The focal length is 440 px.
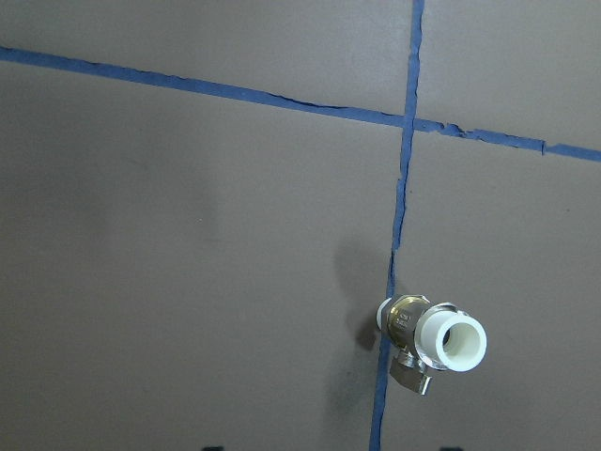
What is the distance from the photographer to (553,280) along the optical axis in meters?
0.374

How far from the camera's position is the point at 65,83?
31.4 cm

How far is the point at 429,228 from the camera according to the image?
357 mm

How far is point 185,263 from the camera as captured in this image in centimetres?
32.2

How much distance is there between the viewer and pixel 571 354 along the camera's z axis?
373mm

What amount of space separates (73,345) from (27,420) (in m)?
0.058

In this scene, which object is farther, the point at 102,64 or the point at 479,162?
the point at 479,162

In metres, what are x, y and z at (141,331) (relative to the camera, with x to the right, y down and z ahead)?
(-0.115, 0.074, 0.315)

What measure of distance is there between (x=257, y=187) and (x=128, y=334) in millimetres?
142

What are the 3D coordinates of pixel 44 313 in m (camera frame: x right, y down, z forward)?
(-0.179, 0.060, 0.304)

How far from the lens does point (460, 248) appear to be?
1.183 feet

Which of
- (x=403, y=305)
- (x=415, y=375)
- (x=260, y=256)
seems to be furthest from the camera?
(x=260, y=256)

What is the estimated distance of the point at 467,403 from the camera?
0.355m

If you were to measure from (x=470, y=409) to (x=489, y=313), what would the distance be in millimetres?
79

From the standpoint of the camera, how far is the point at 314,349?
33.6 centimetres

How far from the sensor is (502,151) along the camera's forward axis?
0.371 m

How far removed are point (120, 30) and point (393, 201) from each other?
24.5 centimetres

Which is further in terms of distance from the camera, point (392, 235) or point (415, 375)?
point (392, 235)

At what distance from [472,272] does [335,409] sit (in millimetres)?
157

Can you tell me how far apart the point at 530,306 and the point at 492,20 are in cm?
24.8

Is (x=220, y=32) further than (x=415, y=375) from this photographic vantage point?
Yes

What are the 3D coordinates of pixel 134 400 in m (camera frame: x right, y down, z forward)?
(-0.119, 0.123, 0.311)

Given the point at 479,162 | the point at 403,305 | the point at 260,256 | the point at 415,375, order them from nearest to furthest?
1. the point at 415,375
2. the point at 403,305
3. the point at 260,256
4. the point at 479,162
